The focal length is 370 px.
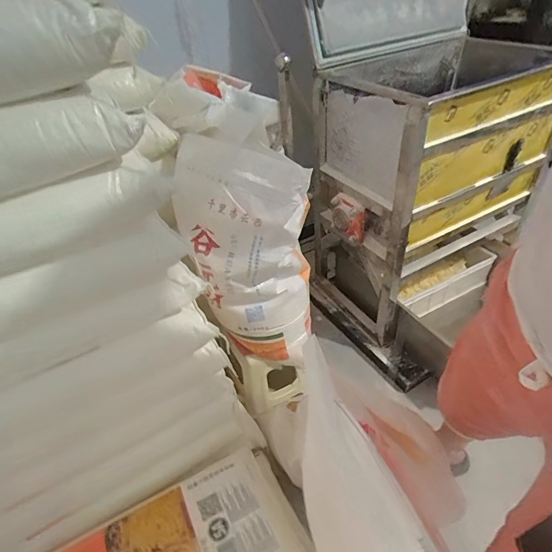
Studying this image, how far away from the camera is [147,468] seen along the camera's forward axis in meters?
0.94

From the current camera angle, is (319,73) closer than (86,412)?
No

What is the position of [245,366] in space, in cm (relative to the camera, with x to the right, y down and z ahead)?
(-9.6, 29.0, 118.8)

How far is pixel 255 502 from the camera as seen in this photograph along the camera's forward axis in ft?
2.84

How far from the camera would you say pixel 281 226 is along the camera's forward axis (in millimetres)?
792

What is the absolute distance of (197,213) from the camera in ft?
2.77

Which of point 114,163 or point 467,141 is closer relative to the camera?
point 114,163

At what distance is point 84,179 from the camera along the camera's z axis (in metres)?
0.55

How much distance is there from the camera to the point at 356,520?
2.147ft

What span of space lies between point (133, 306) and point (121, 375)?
0.526ft

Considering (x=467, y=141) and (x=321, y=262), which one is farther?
(x=321, y=262)

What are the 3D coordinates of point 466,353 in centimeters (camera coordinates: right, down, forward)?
(37.0, 15.0, 72.6)

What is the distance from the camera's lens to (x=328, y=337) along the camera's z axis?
1.55m

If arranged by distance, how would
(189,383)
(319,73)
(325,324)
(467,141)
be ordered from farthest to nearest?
(325,324), (319,73), (467,141), (189,383)

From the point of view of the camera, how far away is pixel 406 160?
3.118 ft

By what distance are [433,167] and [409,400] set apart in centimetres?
78.9

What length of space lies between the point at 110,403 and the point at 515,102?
1.31 metres

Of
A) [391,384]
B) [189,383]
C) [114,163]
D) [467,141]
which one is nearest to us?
[114,163]

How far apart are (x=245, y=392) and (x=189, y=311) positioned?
54.5cm

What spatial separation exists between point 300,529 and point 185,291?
58.5 centimetres

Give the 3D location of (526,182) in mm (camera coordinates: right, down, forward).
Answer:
(908, -338, 1349)

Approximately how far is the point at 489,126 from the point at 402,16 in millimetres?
559

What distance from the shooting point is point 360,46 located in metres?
1.26
